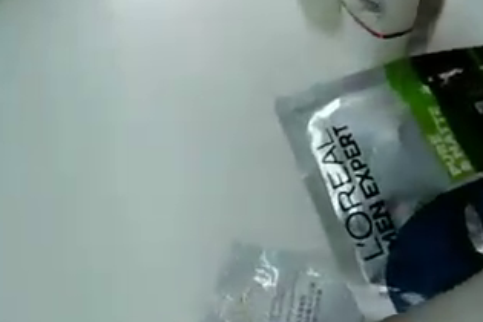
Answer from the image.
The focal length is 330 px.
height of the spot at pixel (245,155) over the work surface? 0 cm.
